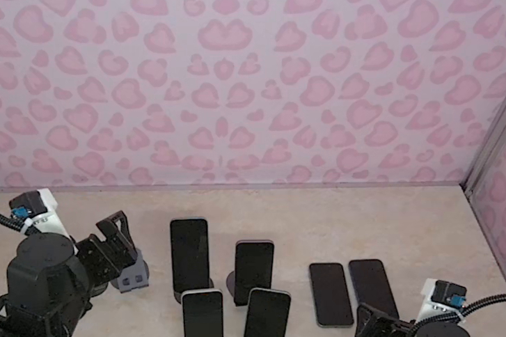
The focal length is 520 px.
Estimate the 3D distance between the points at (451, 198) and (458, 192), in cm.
3.4
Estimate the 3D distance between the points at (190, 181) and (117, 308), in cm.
38.1
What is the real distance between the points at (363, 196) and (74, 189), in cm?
68.6
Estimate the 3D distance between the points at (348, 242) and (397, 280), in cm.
13.0
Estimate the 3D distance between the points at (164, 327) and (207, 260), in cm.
15.6
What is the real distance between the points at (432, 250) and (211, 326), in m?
0.549
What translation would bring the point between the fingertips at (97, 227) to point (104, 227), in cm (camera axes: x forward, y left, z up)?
-9.3, -2.5, -0.1
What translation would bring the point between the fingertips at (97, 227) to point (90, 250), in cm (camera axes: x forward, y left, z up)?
-10.4, -1.0, -2.9
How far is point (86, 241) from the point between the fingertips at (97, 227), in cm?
11.2
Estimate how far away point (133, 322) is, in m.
1.006
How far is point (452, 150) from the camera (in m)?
1.199
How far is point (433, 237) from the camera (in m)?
1.141
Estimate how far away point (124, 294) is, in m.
1.025
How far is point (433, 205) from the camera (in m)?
1.214
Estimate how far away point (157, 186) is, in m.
1.262
